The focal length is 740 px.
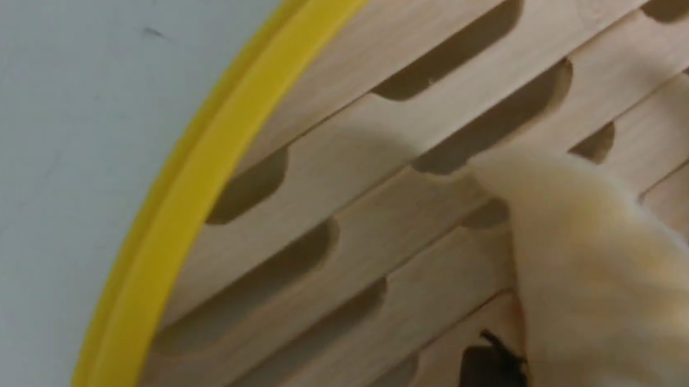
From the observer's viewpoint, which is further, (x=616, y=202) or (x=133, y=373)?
(x=616, y=202)

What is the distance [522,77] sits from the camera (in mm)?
139

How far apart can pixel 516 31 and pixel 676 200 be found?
45mm

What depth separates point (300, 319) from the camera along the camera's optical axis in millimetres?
129

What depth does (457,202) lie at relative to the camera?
135 mm

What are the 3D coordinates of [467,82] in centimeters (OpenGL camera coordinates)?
(2.2, 2.0, -13.6)

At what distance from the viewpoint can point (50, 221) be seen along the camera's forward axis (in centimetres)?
14.9

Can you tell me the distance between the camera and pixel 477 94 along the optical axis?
13.7 centimetres

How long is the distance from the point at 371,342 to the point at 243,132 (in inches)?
2.15

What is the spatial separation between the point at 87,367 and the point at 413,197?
65 mm

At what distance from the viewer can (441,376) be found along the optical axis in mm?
132

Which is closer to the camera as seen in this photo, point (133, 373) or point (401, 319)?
point (133, 373)

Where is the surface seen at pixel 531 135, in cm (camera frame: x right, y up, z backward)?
(3.4, 1.1, -13.8)

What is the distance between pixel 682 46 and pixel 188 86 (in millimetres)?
99

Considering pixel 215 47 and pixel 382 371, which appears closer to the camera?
pixel 382 371

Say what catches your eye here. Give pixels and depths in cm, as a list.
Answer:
- cream-white dumpling [610, 305]: 11.7 cm

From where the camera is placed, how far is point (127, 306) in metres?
0.090

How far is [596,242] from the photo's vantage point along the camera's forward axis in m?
0.120
